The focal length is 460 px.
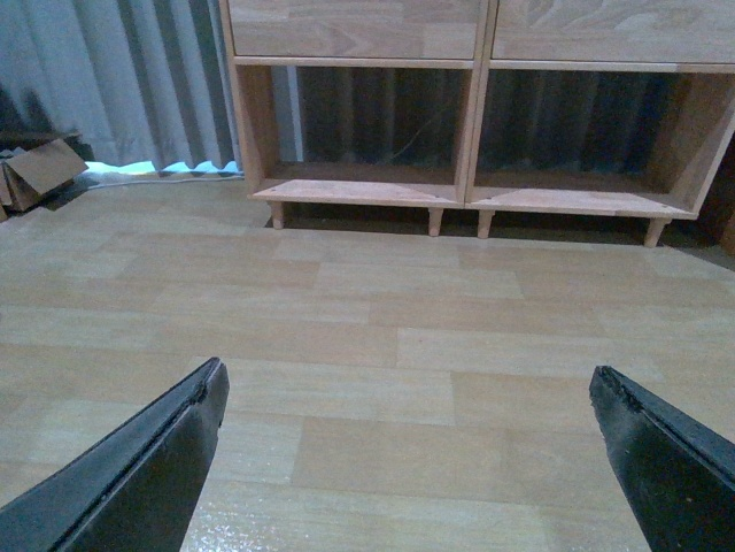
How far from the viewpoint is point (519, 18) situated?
38.52 inches

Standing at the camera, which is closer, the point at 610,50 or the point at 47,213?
the point at 610,50

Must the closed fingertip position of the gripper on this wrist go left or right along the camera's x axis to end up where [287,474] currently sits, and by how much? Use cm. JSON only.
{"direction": "left", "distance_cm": 12.3}

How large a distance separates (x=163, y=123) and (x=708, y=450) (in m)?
1.737

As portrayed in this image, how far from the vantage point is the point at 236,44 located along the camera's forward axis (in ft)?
3.516

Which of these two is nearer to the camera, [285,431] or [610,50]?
[285,431]

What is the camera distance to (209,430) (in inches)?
3.60

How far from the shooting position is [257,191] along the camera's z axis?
1306 millimetres

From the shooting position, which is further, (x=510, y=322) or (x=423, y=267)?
(x=423, y=267)

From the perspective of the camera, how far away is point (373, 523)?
23.60 inches

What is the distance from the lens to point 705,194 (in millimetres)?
1155

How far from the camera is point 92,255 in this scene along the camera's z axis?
1161 millimetres

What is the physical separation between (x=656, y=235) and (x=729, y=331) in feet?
1.181

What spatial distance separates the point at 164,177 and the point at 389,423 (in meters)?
1.338

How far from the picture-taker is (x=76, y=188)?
5.073 ft

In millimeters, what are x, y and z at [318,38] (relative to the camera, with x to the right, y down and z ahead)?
(-110, -557, 1043)

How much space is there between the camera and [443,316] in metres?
0.975

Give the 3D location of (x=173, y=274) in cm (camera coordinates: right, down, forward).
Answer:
(-46.2, -1.9, 109.5)

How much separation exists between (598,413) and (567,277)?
3.647ft

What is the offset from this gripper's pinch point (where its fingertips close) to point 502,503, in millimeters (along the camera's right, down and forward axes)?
(178, 283, 525)

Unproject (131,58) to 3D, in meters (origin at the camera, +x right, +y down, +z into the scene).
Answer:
(-0.740, -0.703, 1.427)

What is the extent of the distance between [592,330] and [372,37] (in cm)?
80.0

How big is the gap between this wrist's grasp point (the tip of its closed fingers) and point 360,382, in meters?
0.729

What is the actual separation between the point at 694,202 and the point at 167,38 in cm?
157.2

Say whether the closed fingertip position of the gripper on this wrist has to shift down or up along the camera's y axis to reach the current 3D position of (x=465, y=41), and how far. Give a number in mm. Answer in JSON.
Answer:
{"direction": "up", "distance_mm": 558}

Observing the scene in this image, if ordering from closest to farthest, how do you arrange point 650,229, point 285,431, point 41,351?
1. point 285,431
2. point 41,351
3. point 650,229

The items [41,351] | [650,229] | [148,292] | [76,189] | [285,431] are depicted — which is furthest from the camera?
[76,189]
